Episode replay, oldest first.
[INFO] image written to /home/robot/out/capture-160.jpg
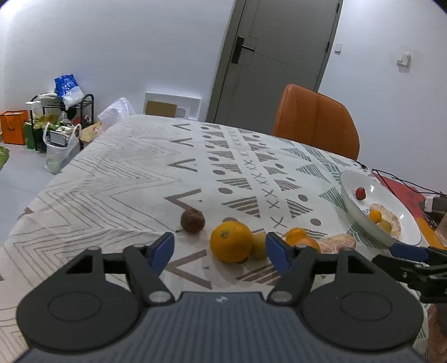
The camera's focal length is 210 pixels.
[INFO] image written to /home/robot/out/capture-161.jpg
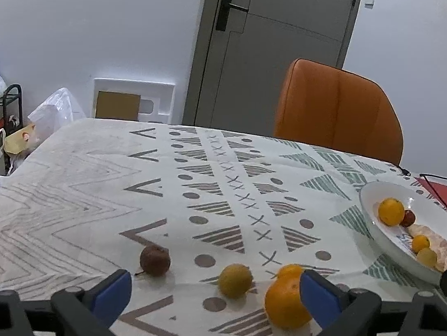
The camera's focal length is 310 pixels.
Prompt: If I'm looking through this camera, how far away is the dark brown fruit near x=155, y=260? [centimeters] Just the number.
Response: 22.8

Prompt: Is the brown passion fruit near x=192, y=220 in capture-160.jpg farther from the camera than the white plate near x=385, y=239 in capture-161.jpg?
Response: No.

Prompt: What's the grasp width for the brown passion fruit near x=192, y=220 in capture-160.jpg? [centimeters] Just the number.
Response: 2.4

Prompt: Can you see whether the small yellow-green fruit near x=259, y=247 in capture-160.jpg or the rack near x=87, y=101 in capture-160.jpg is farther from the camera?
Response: rack

